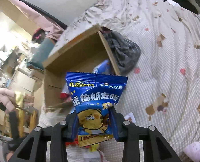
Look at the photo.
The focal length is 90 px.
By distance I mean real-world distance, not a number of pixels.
measured distance the spot at (22, 100) to the spot at (155, 105) - 97.7 in.
measured distance the blue snack bag at (96, 97) to the spot at (113, 129) - 1.6 in.
measured distance the cardboard box at (75, 56) to the spot at (90, 110) - 11.3 in.
measured distance the spot at (64, 88) to the spot at (139, 116) - 11.7 in.
nearest to cam (the cardboard box at (75, 56)|the blue snack bag at (96, 97)) - The blue snack bag.
